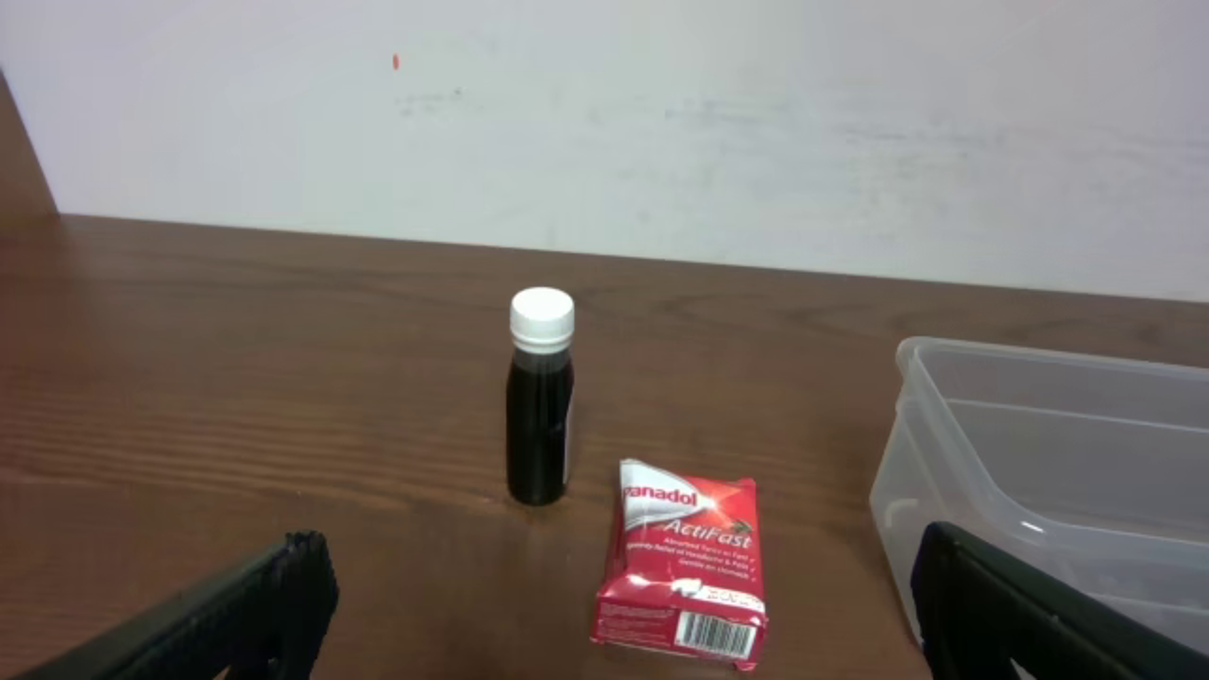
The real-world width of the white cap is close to 0.028 m.
